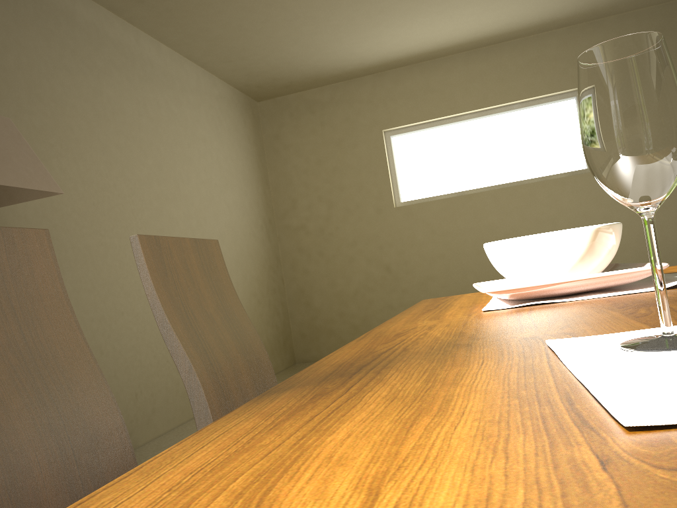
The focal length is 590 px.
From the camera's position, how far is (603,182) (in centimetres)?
45

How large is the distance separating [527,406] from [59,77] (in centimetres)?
387

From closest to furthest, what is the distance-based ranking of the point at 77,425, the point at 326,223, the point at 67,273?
the point at 77,425 → the point at 67,273 → the point at 326,223

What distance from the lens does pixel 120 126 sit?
13.4 feet

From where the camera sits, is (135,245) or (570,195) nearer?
(135,245)

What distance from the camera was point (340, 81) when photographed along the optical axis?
251 inches

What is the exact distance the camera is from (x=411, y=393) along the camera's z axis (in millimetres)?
423

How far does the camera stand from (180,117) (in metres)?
4.91

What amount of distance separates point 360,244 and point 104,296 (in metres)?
3.23

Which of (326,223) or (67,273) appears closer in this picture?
(67,273)

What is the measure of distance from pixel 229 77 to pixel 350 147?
1.47m

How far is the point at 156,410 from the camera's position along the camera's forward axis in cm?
397

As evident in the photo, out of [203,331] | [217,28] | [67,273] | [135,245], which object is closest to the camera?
[135,245]

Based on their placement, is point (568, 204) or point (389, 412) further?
point (568, 204)

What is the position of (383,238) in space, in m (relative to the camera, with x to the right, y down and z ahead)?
(0.48, -0.17, 6.30)

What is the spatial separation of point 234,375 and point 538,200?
17.2 ft

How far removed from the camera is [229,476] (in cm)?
29

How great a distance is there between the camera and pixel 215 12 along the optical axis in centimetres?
442

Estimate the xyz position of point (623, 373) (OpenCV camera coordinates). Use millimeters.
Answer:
(182, 76, 374)

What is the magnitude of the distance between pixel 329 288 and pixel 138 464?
338 centimetres

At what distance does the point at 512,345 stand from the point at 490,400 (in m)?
0.22

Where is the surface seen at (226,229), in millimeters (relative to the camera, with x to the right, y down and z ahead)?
(-1035, -223, 5414)

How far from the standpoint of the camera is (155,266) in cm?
112
